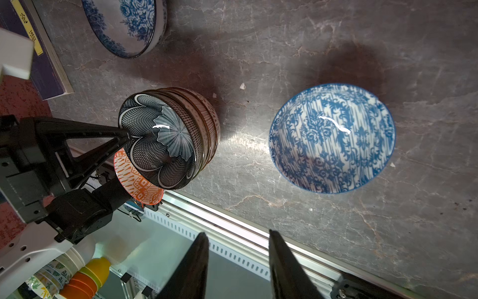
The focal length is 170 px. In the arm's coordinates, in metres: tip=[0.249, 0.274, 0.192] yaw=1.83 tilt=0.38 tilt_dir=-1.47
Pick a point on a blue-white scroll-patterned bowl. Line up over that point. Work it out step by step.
Blue-white scroll-patterned bowl: pixel (332, 132)
Where the gripper would land: (275, 150)
Offset right in the picture ≈ 0.064 m
Offset up in the picture ≈ 0.016 m
Picture right, in the arm's axes = (cos(yaw), sin(yaw)) = (cos(1.83), sin(1.83)) = (-0.256, 0.967)
Picture up, in the arm's axes = (-sin(yaw), cos(yaw)) = (-0.967, -0.256)
Move = offset right · picture right + offset up · picture up = 0.064 · (-0.256, 0.967) + 0.016 · (-0.967, -0.256) = (-0.032, 0.058) m
Target = tip + move = (0.249, 0.274) + (-0.032, 0.058) = (0.217, 0.332) m
Distance to move = √((-0.032)² + 0.058²) = 0.066 m
Already lined up (within 0.02 m)? 0.066 ≥ 0.02, so no
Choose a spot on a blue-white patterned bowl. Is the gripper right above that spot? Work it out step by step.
Blue-white patterned bowl: pixel (127, 23)
Where the gripper would land: (275, 150)
Offset right in the picture ≈ -0.236 m
Offset up in the picture ≈ 0.142 m
Picture right, in the arm's axes = (cos(yaw), sin(yaw)) = (cos(1.83), sin(1.83)) = (-0.256, 0.967)
Picture up, in the arm's axes = (-sin(yaw), cos(yaw)) = (-0.967, -0.256)
Move = offset right · picture right + offset up · picture up = -0.236 · (-0.256, 0.967) + 0.142 · (-0.967, -0.256) = (-0.077, -0.265) m
Target = tip + move = (0.249, 0.274) + (-0.077, -0.265) = (0.172, 0.009) m
Distance to move = √((-0.077)² + (-0.265)²) = 0.276 m
Lined up (within 0.02 m)? 0.276 ≥ 0.02, so no
